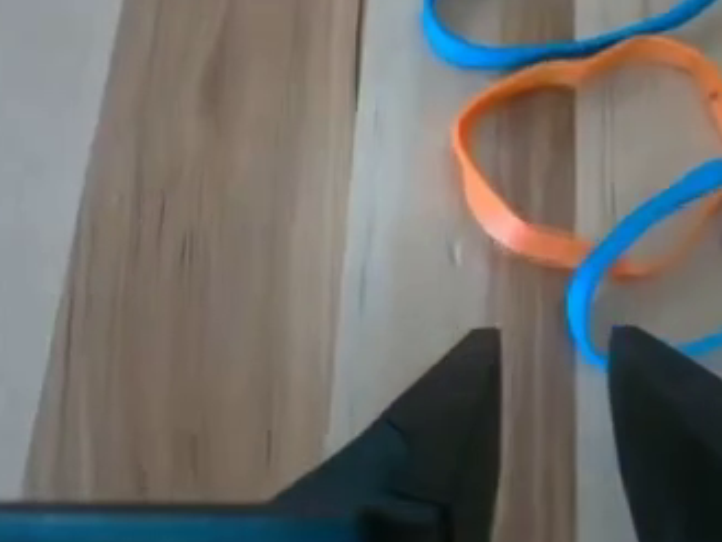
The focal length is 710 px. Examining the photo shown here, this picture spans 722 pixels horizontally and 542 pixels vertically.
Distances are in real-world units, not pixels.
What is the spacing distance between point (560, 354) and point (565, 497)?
25 millimetres

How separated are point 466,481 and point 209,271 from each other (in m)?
0.074

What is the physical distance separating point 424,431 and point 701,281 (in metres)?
0.087

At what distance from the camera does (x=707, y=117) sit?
141 mm

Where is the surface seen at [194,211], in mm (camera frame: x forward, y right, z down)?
(129, -28, -10)

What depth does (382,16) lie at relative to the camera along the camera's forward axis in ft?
0.463

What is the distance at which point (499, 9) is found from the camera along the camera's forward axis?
0.471 ft

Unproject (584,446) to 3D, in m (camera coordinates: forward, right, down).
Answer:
(0.124, 0.040, 0.032)

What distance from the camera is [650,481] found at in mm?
82

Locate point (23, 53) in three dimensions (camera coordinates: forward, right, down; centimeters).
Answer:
(13.4, -5.7, -3.8)

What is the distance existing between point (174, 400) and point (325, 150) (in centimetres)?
5.0

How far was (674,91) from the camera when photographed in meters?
0.142

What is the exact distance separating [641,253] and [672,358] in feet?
0.166

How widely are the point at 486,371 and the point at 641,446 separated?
22 millimetres

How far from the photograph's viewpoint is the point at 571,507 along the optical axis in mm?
121

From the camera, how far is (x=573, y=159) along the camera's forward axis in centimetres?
13.7

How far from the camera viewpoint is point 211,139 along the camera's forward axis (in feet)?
0.435

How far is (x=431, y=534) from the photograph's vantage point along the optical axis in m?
0.050
